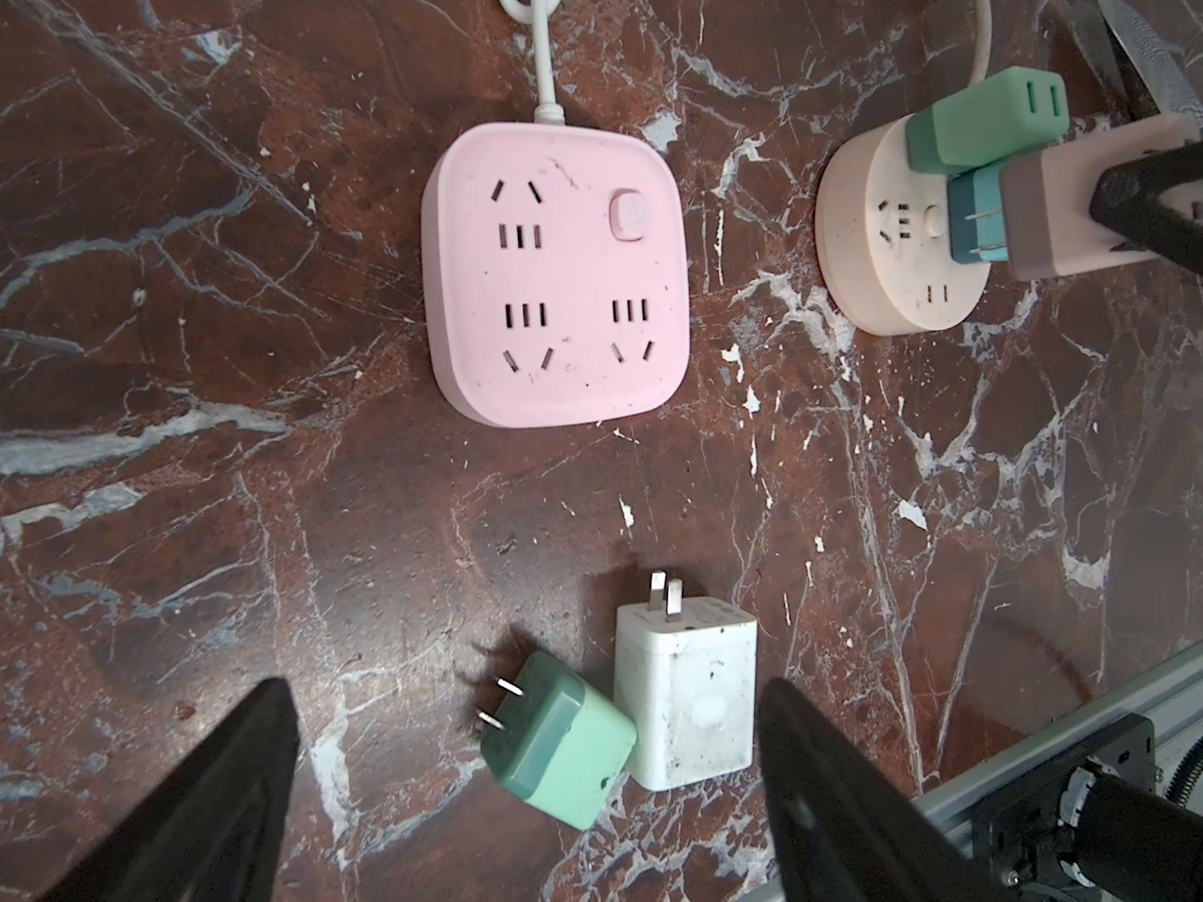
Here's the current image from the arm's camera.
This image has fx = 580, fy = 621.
Operator: For someone facing the lens head-on, which arm, left or right, could reach the round beige power strip without crossing their body?
Robot: Left
Operator: Does moving the plug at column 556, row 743 rightward, as the camera sees it, eat into the gap between it and the round beige power strip?
Robot: Yes
Operator: Trimming the picture strip by strip from its bottom, does the round beige power strip survive longer than the plug?
Robot: Yes
